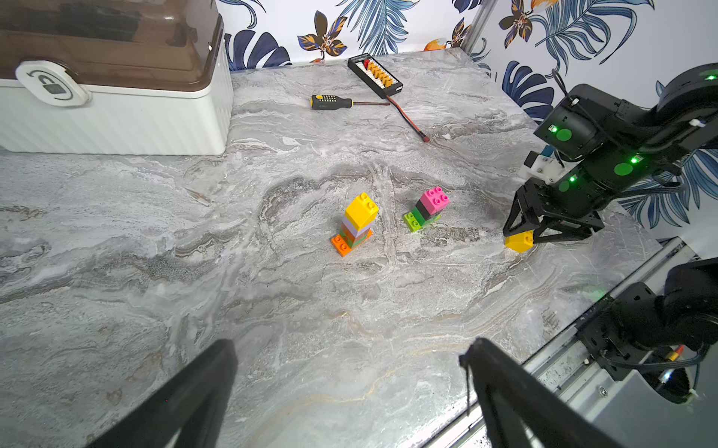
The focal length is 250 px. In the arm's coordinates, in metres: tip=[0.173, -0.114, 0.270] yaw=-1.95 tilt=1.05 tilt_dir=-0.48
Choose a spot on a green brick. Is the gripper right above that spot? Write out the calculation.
Green brick: at (410, 220)
Spot straight below the gripper: (316, 374)
Gap right in the image: about 0.144 m
Gap up in the image: about 0.216 m
Image right, in the arm's axes = (cos(yaw), sin(yaw)) = (cos(-1.95), sin(-1.95)) = (-0.370, -0.929)
Image up, in the arm's axes = (-sin(yaw), cos(yaw)) = (0.929, -0.370)
Move = gap right * image right + gap up * image up = 0.144 * (-0.370, -0.929) + 0.216 * (0.929, -0.370) = (0.147, -0.214) m
Goal = tip + move = (0.173, -0.114) + (0.147, -0.214) = (0.320, -0.328) m
Length of the move = sqrt(0.147^2 + (-0.214)^2) = 0.260 m
Lined up (within 0.02 m)? 0.260 >= 0.02, so no
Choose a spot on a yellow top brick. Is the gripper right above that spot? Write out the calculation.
Yellow top brick: at (362, 210)
Spot straight below the gripper: (316, 374)
Gap right in the image: about 0.043 m
Gap up in the image: about 0.173 m
Image right, in the arm's axes = (cos(yaw), sin(yaw)) = (cos(-1.95), sin(-1.95)) = (-0.370, -0.929)
Image up, in the arm's axes = (-sin(yaw), cos(yaw)) = (0.929, -0.370)
Move = gap right * image right + gap up * image up = 0.043 * (-0.370, -0.929) + 0.173 * (0.929, -0.370) = (0.145, -0.104) m
Goal = tip + move = (0.173, -0.114) + (0.145, -0.104) = (0.318, -0.218) m
Length of the move = sqrt(0.145^2 + (-0.104)^2) = 0.178 m
Lined up (within 0.02 m)? 0.178 >= 0.02, so no
